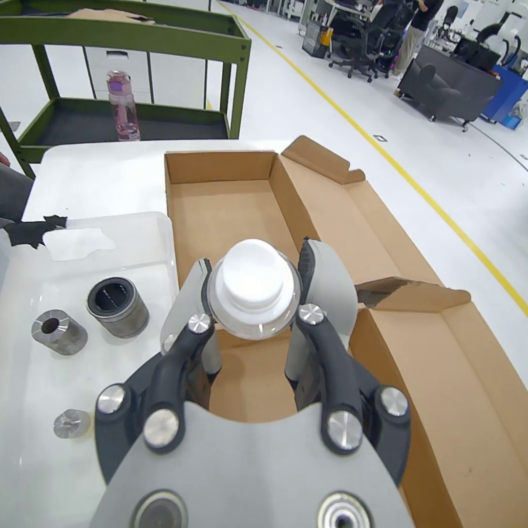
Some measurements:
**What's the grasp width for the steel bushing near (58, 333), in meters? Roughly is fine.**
0.04 meters

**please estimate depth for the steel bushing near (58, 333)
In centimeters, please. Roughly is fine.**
25 centimeters

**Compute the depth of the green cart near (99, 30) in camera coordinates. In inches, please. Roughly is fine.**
20 inches

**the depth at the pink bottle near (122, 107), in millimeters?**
746 millimeters

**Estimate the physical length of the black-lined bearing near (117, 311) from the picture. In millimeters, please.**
80 millimeters

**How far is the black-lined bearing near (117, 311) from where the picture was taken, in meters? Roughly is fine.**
0.26 meters

